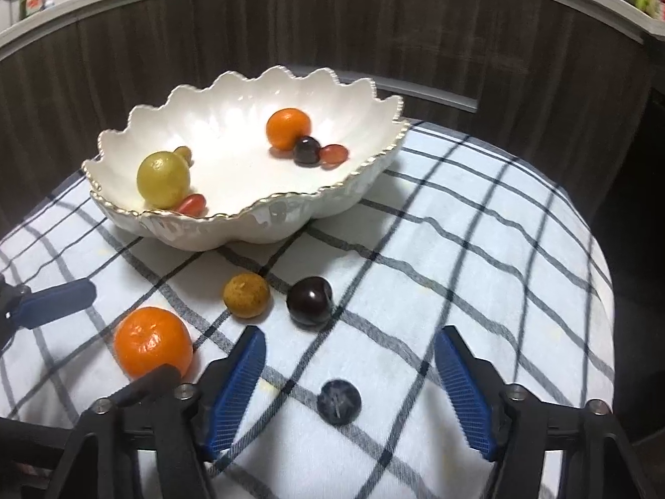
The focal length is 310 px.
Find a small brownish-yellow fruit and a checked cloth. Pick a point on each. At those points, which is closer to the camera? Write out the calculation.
Small brownish-yellow fruit: at (246, 295), depth ≈ 16.3 cm
Checked cloth: at (461, 236), depth ≈ 22.8 cm
Depths: 16.3 < 22.8
Answer: small brownish-yellow fruit
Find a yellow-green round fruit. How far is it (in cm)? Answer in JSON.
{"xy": [162, 177], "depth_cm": 20.4}
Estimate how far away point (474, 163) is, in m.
0.31
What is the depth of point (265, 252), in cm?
21.3
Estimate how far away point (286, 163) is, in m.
0.28
